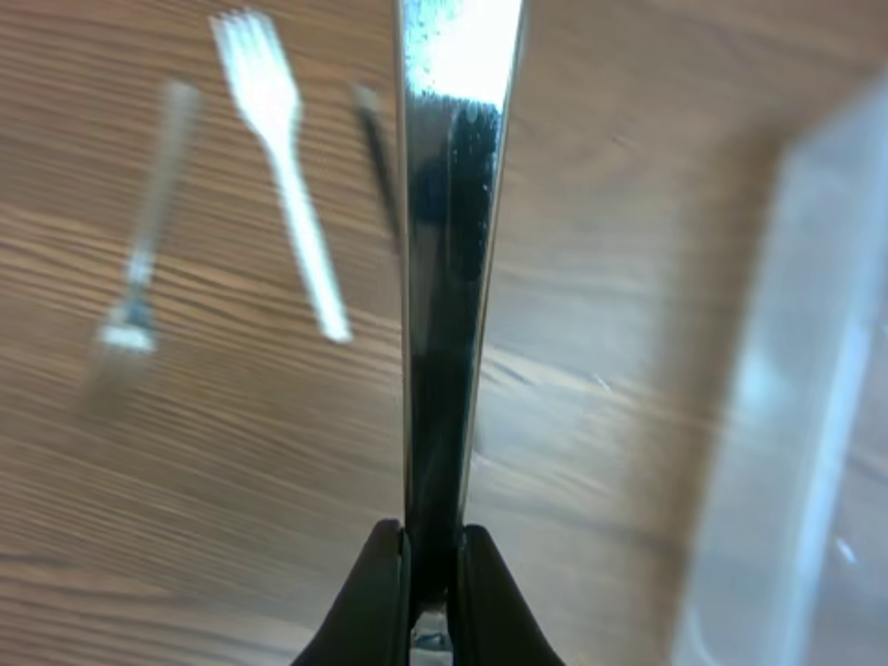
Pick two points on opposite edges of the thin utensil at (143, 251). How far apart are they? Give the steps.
Actual size ≈ 16.5 cm
Edge pixels: (117, 392), (176, 81)
Size in the image = √((176 − 117)² + (392 − 81)²) = 317 px
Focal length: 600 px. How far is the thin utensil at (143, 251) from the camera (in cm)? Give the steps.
Depth = focal length × actual size ÷ size in the image = 600 × 16.5 ÷ 317 = 31.2 cm
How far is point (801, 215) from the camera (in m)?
0.325
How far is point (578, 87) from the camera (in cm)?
32.6
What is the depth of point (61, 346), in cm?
30.3
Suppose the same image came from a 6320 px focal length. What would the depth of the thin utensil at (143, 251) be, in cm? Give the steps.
Depth = focal length × actual size ÷ size in the image = 6320 × 16.5 ÷ 317 = 329.0 cm
